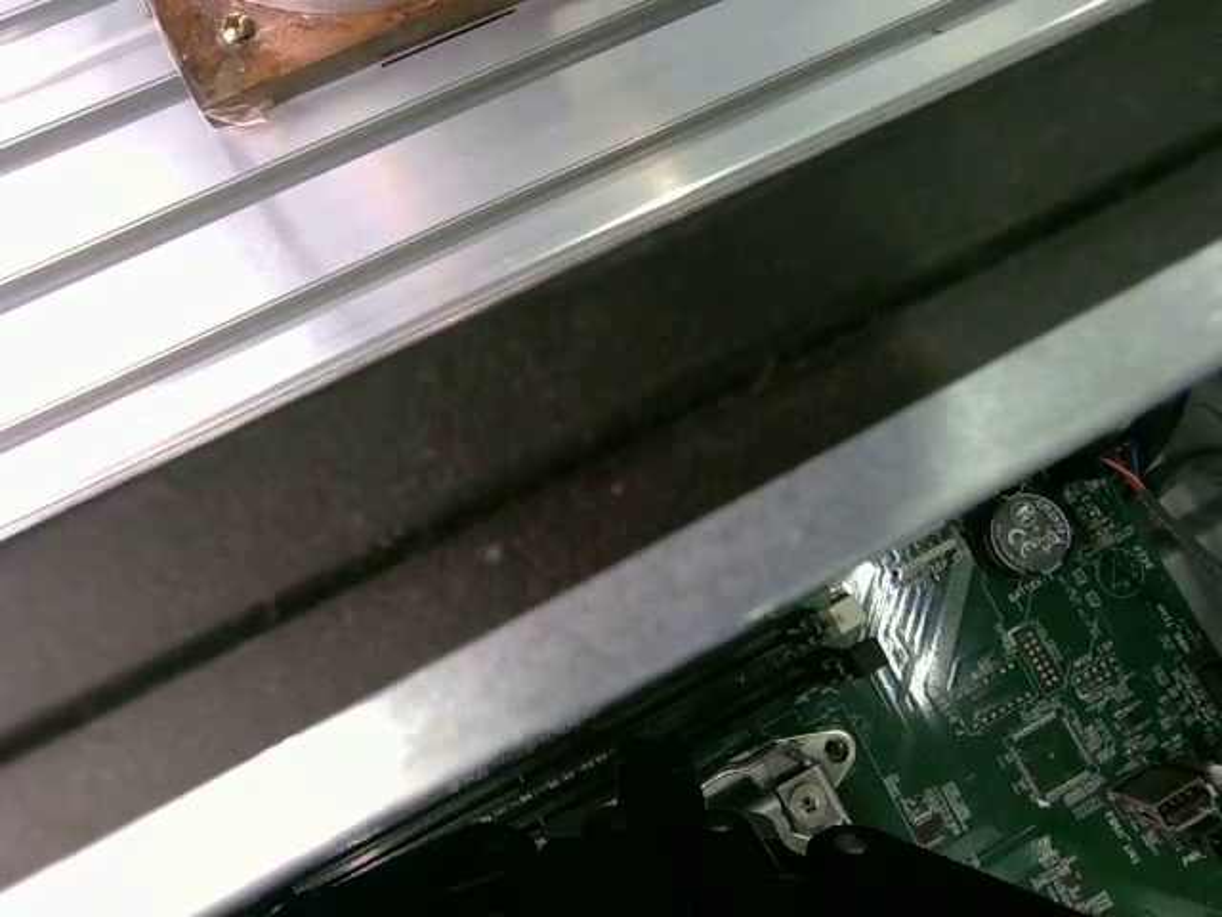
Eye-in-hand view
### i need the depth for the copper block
About 0.212 m.

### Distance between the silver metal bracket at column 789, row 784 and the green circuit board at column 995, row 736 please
The distance is about 0.052 m.

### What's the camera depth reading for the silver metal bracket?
Its depth is about 0.168 m.

